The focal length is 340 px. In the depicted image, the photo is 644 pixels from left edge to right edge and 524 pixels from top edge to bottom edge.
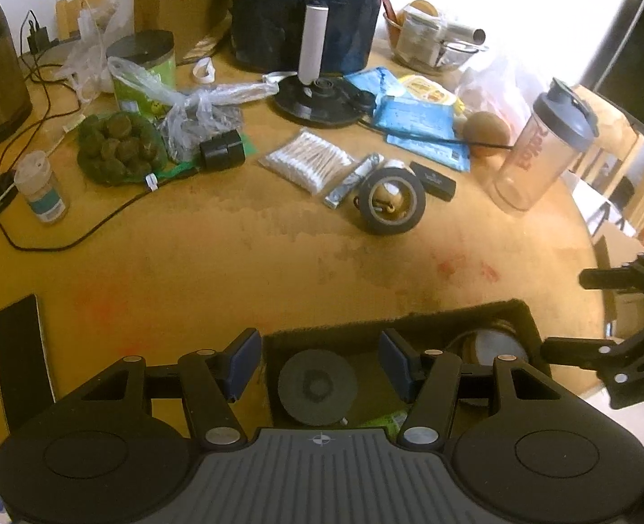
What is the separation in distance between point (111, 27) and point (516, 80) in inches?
29.02

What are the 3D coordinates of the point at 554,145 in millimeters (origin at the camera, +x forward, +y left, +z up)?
(327, -291, 145)

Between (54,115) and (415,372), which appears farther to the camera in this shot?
(54,115)

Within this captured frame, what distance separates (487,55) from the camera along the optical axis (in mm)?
511

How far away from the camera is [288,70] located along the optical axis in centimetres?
52.2

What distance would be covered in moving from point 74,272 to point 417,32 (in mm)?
699

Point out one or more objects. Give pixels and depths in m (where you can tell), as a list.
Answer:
- phone (22, 356)
- black tape roll (391, 199): 0.368 m
- shaker bottle (544, 148): 0.341 m
- dark felt box (510, 308): 0.267 m
- black case (431, 180): 0.423 m
- air fryer (309, 2): 0.406 m

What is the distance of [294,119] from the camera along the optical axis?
46.6 cm

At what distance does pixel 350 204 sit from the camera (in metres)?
0.395

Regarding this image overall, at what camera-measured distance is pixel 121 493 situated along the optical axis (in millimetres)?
39

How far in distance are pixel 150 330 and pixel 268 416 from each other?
13.5 centimetres

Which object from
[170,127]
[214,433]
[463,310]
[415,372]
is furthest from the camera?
[170,127]

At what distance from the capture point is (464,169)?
0.459 meters

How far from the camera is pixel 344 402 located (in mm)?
234

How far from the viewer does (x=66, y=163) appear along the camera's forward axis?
0.362m

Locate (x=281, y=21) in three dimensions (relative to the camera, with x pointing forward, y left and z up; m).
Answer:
(0.436, 0.066, 0.387)

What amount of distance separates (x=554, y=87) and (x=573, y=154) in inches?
3.52

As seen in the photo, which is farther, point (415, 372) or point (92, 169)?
point (92, 169)
